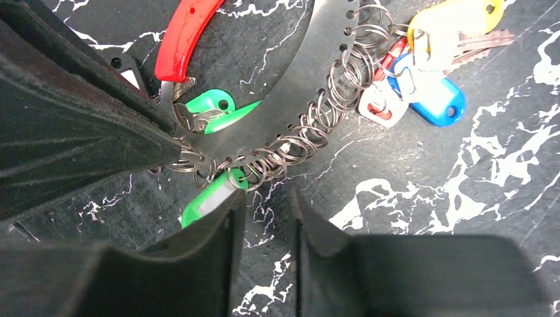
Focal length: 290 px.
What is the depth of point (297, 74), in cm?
15.3
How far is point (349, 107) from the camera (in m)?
0.159
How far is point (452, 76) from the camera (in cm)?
15.3
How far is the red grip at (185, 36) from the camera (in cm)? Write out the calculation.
Real span ≈ 1.8 cm
Endpoints: (167, 28), (196, 42)
Apparent span = √((196 - 167)² + (42 - 28)²) = 32 px
Distance = focal length · real span / apparent span = 290 · 1.8 / 32 = 16.3 cm
